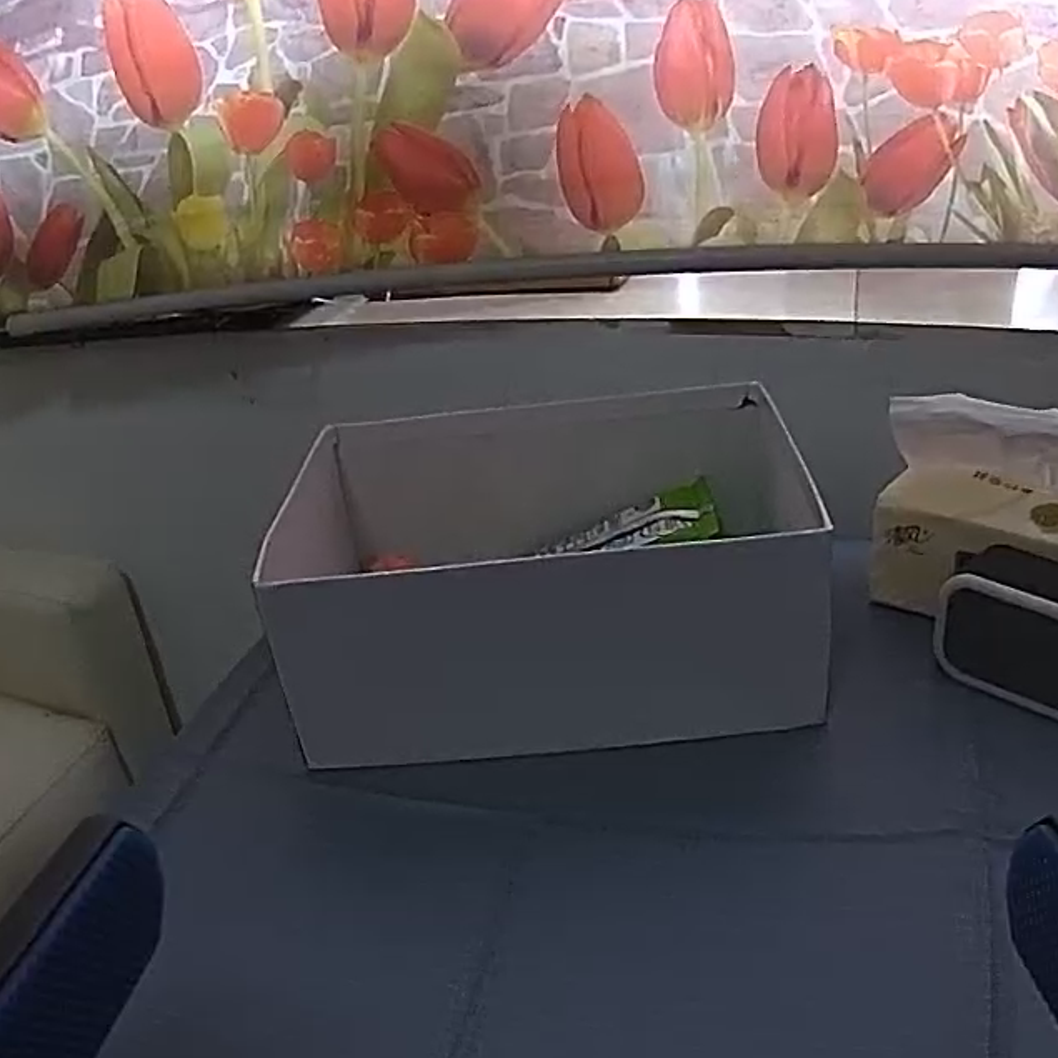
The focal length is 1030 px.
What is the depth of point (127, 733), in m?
1.06
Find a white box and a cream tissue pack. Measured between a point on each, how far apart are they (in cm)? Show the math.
White box: pixel (469, 653), depth ≈ 50.0 cm
Cream tissue pack: pixel (995, 472), depth ≈ 57.4 cm
Difference across the image ≈ 31.6 cm
Depth difference = 57.4 − 50.0 = 7.4 cm
Distance = √(difference across the image² + depth difference²) = √(31.6² + 7.4²) = 32.5 cm
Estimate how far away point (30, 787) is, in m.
0.93
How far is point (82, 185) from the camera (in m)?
0.78
